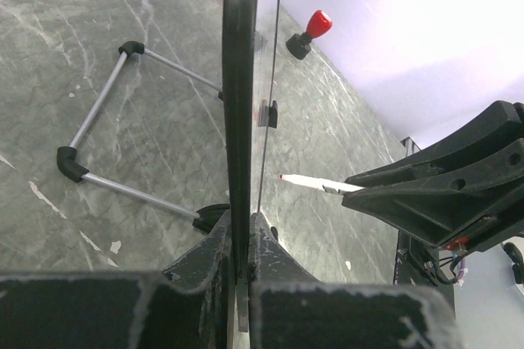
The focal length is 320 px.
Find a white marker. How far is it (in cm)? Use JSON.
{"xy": [335, 187], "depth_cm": 25.1}
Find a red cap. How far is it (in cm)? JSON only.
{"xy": [319, 24], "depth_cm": 50.8}
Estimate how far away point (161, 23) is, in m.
0.35
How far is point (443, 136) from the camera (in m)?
0.71
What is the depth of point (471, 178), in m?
0.20
